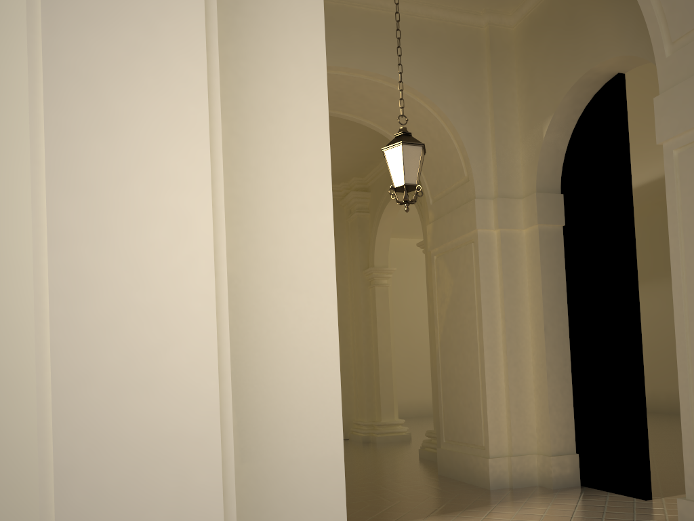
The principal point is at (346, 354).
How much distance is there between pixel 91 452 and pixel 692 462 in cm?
498

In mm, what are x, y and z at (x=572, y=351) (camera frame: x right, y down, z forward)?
(3081, -58, 8115)

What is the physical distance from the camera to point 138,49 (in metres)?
2.12

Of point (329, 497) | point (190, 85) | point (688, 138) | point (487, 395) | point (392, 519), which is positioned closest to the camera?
point (190, 85)

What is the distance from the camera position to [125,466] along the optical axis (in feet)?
6.69

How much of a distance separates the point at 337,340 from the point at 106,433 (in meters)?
1.10

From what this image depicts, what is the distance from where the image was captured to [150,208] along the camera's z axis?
6.92 feet

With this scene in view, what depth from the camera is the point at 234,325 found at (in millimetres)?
2584

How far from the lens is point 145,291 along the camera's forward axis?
6.86 feet

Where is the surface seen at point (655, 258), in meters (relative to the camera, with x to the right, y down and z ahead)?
(9.87, -3.11, 19.02)

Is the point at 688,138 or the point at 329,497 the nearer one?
the point at 329,497

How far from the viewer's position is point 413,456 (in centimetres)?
1168

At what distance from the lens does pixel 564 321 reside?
8.15 metres

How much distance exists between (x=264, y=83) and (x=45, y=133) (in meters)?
1.05

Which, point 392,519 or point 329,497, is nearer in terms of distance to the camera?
point 329,497

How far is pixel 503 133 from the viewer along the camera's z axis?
8328mm

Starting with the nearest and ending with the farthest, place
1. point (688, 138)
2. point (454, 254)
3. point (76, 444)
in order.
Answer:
point (76, 444), point (688, 138), point (454, 254)

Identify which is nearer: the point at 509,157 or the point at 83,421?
the point at 83,421

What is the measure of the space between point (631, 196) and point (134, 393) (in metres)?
6.90

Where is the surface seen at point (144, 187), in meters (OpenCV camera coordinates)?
(-0.72, -0.59, 2.11)

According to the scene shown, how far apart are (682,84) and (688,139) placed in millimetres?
473

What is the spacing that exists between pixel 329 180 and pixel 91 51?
109 cm

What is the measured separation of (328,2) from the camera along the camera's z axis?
7668 mm
